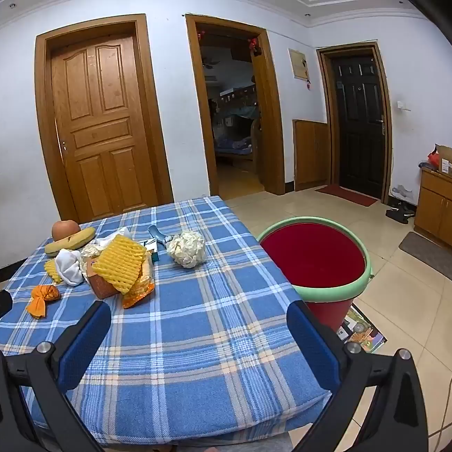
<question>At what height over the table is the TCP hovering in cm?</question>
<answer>9.2 cm</answer>
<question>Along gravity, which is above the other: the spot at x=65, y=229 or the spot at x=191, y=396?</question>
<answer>the spot at x=65, y=229</answer>
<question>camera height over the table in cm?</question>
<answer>18.5 cm</answer>
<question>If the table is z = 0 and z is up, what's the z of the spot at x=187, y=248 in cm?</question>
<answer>3.8 cm</answer>
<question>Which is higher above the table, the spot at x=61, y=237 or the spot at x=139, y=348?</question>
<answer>the spot at x=61, y=237</answer>
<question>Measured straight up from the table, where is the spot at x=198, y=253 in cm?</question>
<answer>2.8 cm</answer>
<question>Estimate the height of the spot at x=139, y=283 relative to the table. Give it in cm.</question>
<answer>2.4 cm</answer>
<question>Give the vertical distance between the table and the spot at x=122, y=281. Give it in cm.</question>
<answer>3.8 cm</answer>
